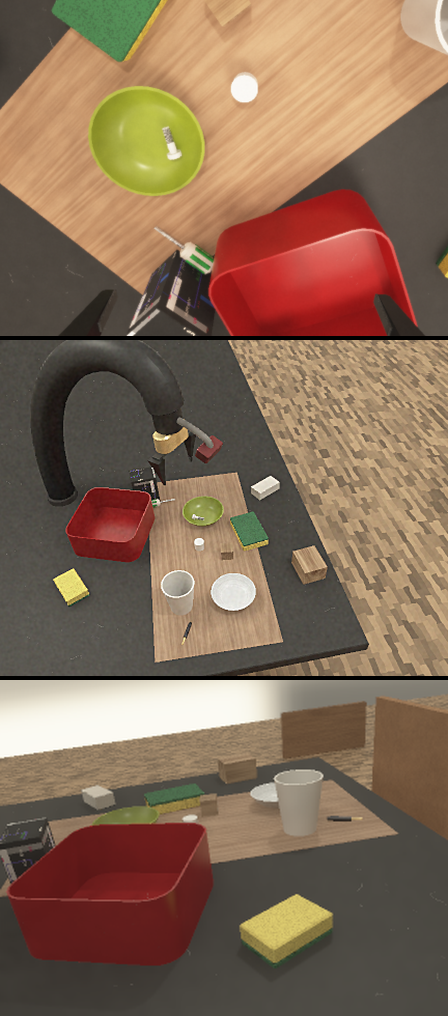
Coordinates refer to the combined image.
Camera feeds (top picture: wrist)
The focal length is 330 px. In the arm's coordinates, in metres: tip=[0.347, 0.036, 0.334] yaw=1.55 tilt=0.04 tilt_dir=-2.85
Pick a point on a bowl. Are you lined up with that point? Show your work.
Bowl: at (143, 141)
Where the gripper would land: (252, 116)
Offset right in the image ≈ -0.118 m
Offset up in the image ≈ -0.030 m
Image right, in the arm's axes = (cos(yaw), sin(yaw)) = (cos(1.55), sin(1.55)) = (0.021, 1.000)
Image up, in the arm's axes = (-sin(yaw), cos(yaw)) = (-1.000, 0.021)
Move = offset right × image right + offset up × image up = -0.118 × (0.021, 1.000) + (-0.030) × (-1.000, 0.021) = (0.028, -0.119) m
Target = tip + move = (0.347, 0.036) + (0.028, -0.119) = (0.375, -0.083) m
Length of the move = √(0.028² + (-0.119)²) = 0.122 m
Lined up (within 0.02 m)? 0.122 ≥ 0.02, so no
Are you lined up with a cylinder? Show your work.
Cylinder: at (244, 87)
Where the gripper would land: (252, 116)
Offset right in the image ≈ -0.008 m
Offset up in the image ≈ 0.035 m
Image right, in the arm's axes = (cos(yaw), sin(yaw)) = (cos(1.55), sin(1.55)) = (0.021, 1.000)
Image up, in the arm's axes = (-sin(yaw), cos(yaw)) = (-1.000, 0.021)
Move = offset right × image right + offset up × image up = -0.008 × (0.021, 1.000) + 0.035 × (-1.000, 0.021) = (-0.035, -0.007) m
Target = tip + move = (0.347, 0.036) + (-0.035, -0.007) = (0.312, 0.029) m
Length of the move = √((-0.035)² + (-0.007)²) = 0.036 m
Lined up (within 0.02 m)? 0.036 ≥ 0.02, so no
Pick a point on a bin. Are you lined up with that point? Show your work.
Bin: at (308, 290)
Where the gripper would land: (252, 116)
Offset right in the image ≈ 0.080 m
Offset up in the image ≈ -0.233 m
Image right, in the arm's axes = (cos(yaw), sin(yaw)) = (cos(1.55), sin(1.55)) = (0.021, 1.000)
Image up, in the arm's axes = (-sin(yaw), cos(yaw)) = (-1.000, 0.021)
Move = offset right × image right + offset up × image up = 0.080 × (0.021, 1.000) + (-0.233) × (-1.000, 0.021) = (0.235, 0.075) m
Target = tip + move = (0.347, 0.036) + (0.235, 0.075) = (0.582, 0.111) m
Length of the move = √(0.235² + 0.075²) = 0.247 m
Lined up (within 0.02 m)? 0.247 ≥ 0.02, so no
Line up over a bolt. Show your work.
Bolt: at (170, 145)
Where the gripper would land: (252, 116)
Offset right in the image ≈ -0.084 m
Offset up in the image ≈ -0.029 m
Image right, in the arm's axes = (cos(yaw), sin(yaw)) = (cos(1.55), sin(1.55)) = (0.021, 1.000)
Image up, in the arm's axes = (-sin(yaw), cos(yaw)) = (-1.000, 0.021)
Move = offset right × image right + offset up × image up = -0.084 × (0.021, 1.000) + (-0.029) × (-1.000, 0.021) = (0.027, -0.085) m
Target = tip + move = (0.347, 0.036) + (0.027, -0.085) = (0.374, -0.049) m
Length of the move = √(0.027² + (-0.085)²) = 0.089 m
Lined up before the move (within 0.02 m)? 0.089 ≥ 0.02, so no
